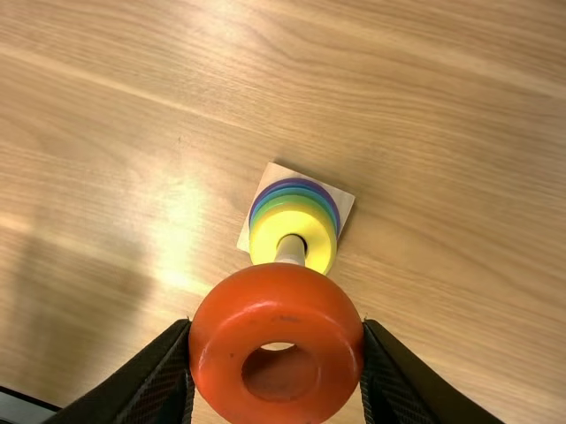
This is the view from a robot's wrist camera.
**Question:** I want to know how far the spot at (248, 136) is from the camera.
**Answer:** about 32.1 cm

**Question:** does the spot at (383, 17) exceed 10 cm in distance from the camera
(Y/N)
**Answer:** Y

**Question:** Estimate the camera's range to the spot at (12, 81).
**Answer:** about 33.0 cm

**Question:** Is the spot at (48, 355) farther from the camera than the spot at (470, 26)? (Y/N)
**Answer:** Y

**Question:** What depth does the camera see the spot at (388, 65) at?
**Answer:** about 30.6 cm

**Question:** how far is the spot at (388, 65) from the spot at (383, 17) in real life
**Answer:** about 4.2 cm

